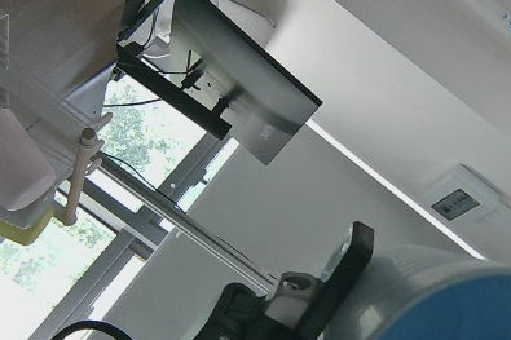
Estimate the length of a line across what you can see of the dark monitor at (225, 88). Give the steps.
Physical size ≈ 31.2 cm
Edge pixels: (170, 39), (286, 142)
Size in the image = sqrt((286 - 170)^2 + (142 - 39)^2) = 155 px
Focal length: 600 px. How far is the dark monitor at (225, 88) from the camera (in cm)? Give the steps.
Depth = focal length * physical size / size in the image = 600 * 31.2 / 155 = 120.8 cm
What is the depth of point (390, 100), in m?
2.607
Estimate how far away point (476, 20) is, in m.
2.488
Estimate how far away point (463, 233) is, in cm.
294.9
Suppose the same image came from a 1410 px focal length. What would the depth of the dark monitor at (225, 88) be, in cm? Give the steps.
Depth = focal length * physical size / size in the image = 1410 * 31.2 / 155 = 283.8 cm
